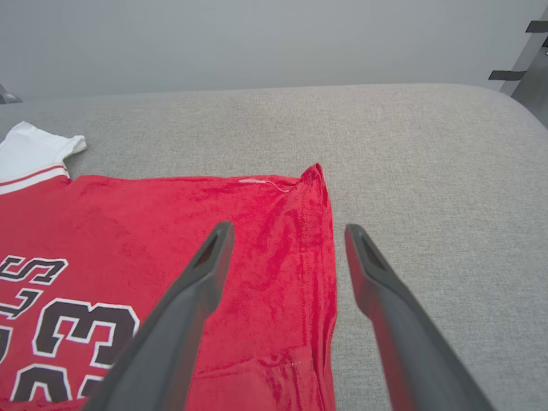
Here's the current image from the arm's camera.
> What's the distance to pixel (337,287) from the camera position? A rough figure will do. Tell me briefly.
Roughly 8 inches from the viewpoint.
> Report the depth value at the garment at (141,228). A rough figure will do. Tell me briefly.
That's 10 inches.
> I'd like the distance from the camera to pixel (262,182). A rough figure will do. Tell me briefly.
Depth: 10 inches.
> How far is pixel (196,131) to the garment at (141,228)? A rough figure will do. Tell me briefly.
It comes to 5 inches.
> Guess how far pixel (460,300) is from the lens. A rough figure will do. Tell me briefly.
About 8 inches.
